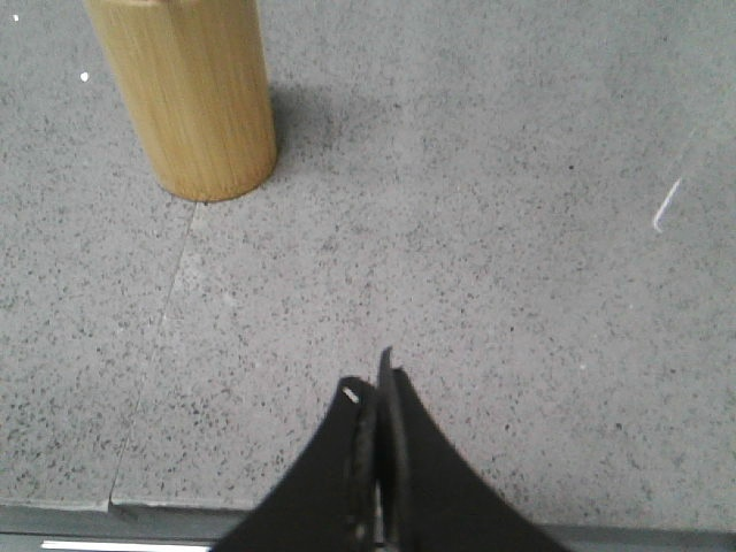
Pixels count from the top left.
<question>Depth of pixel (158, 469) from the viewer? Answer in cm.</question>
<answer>Approx. 25.9 cm.</answer>
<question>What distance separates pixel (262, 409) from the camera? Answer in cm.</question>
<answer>Approx. 27.5 cm.</answer>
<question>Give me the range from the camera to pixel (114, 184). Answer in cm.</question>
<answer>Approx. 36.1 cm.</answer>
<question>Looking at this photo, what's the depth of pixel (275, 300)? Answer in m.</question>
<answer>Approx. 0.311 m.</answer>
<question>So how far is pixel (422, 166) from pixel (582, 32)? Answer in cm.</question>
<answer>Approx. 20.2 cm.</answer>
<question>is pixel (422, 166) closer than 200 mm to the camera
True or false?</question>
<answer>False.</answer>
